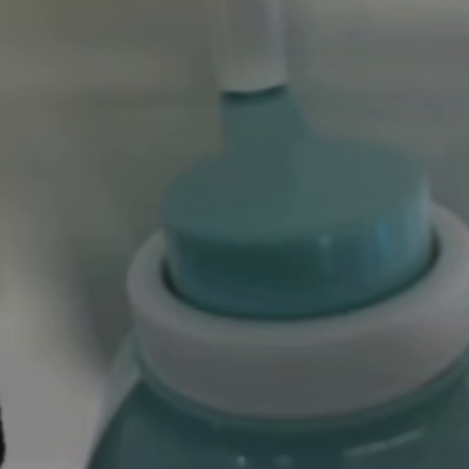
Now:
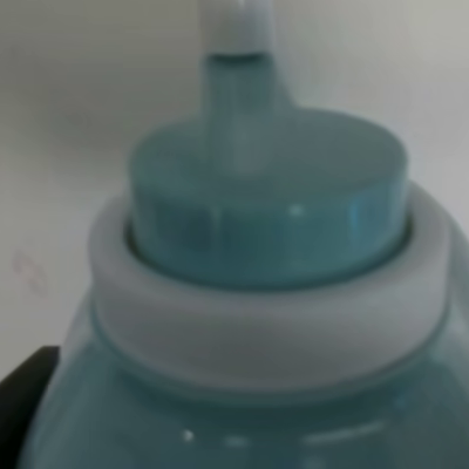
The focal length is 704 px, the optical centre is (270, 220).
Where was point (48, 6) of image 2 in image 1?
out of view
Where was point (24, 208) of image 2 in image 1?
out of view
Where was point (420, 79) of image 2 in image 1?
out of view
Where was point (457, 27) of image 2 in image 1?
out of view
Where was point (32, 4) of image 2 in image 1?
out of view
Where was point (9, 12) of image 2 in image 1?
out of view
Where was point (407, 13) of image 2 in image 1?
out of view
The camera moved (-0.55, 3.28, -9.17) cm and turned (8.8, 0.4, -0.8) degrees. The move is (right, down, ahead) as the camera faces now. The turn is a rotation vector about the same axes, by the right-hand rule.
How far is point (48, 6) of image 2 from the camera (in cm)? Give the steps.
In image 1: out of view, so can't triangulate
Estimated depth ≈ 21.1 cm
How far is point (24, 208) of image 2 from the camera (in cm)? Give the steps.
In image 1: out of view, so can't triangulate
Estimated depth ≈ 23.1 cm
